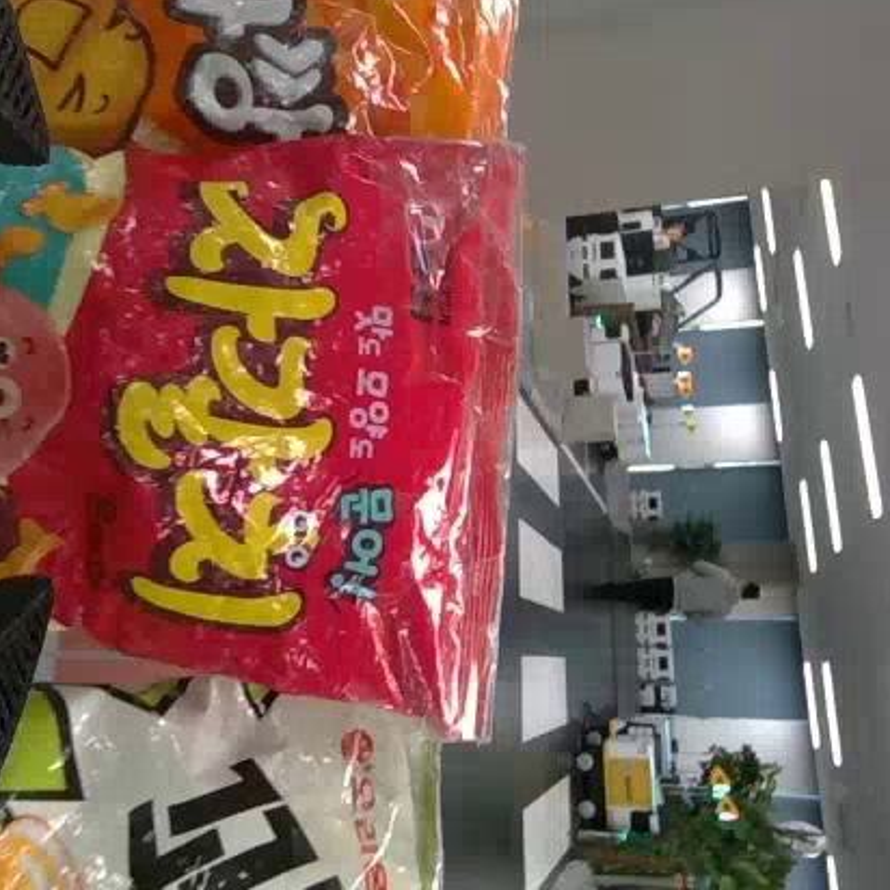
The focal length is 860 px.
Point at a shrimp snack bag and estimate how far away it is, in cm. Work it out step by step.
Location: (195, 387)
Opposite edges: (98, 639), (140, 150)
Apparent size = √((140 - 98)² + (639 - 150)²) = 491 px
Actual size ≈ 13.7 cm
Distance = focal length · actual size / apparent size = 860 · 13.7 / 491 = 24.0 cm
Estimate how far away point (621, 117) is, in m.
1.954
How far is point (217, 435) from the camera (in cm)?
22.1
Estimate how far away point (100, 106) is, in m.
0.274
